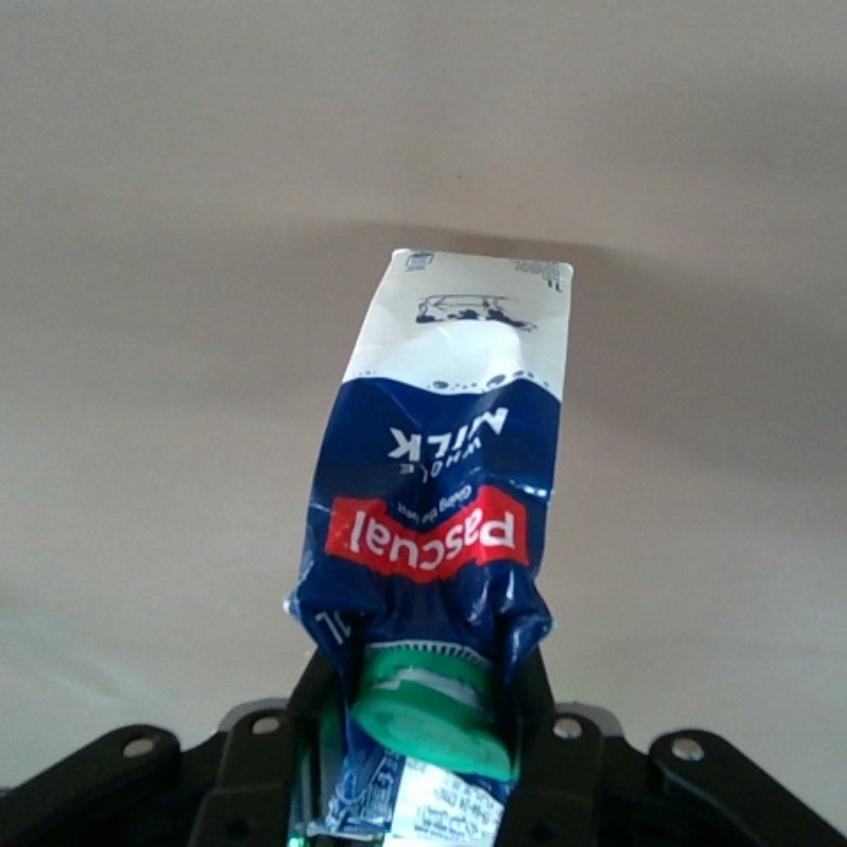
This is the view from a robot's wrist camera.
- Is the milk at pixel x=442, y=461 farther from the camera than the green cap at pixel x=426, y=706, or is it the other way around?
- Of the milk at pixel x=442, y=461 and the green cap at pixel x=426, y=706, the more distant from the viewpoint is the milk.
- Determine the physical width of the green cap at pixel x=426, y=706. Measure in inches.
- The green cap at pixel x=426, y=706 is roughly 1.1 in across.
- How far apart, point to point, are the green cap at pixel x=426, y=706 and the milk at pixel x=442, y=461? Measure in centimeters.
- The estimated distance from the milk at pixel x=442, y=461 to the green cap at pixel x=426, y=706 is 6.0 cm.
